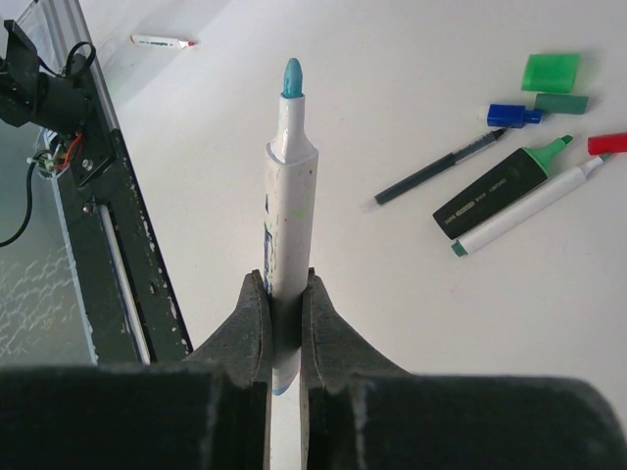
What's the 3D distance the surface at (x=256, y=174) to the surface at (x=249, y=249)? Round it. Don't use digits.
three inches
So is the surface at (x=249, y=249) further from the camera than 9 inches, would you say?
yes
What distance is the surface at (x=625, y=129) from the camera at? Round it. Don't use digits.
eleven inches
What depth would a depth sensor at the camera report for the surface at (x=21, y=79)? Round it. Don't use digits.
seventeen inches
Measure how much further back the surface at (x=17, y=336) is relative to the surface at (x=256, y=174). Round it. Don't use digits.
five inches
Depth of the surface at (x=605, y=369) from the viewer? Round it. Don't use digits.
ten inches
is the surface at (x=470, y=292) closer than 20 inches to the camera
yes
